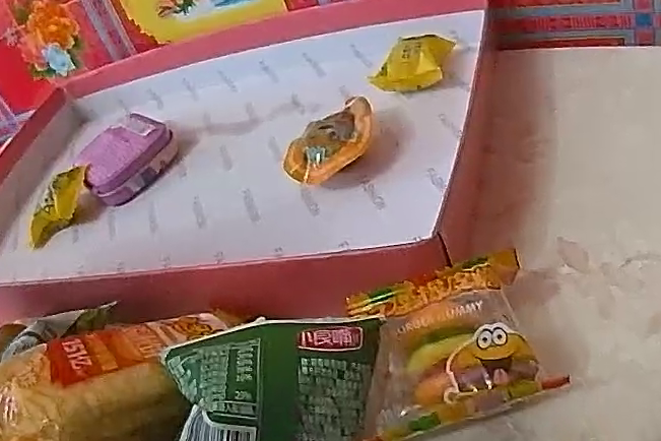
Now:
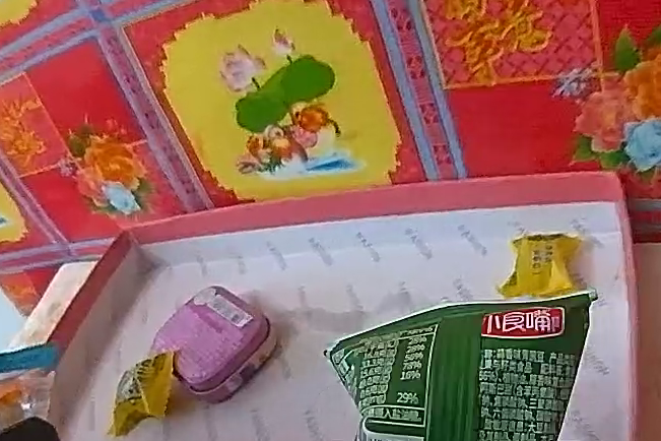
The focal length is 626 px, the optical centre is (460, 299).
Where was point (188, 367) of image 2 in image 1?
[96, 173]
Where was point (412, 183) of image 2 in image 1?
[305, 8]
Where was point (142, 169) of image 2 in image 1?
[76, 26]
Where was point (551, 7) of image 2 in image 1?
out of view
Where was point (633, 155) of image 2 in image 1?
out of view
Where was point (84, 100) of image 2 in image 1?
out of view
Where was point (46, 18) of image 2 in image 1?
out of view
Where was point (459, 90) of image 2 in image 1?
out of view
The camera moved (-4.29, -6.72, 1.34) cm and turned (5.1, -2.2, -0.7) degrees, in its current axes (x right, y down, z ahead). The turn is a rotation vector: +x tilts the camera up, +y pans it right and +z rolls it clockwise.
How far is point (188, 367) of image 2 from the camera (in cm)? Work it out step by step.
In image 1: (96, 173)
Lens distortion: too large to triangulate
Estimated depth ≈ 25.2 cm
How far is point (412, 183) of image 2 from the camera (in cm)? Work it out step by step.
In image 1: (305, 8)
Lens distortion: too large to triangulate
Estimated depth ≈ 28.4 cm
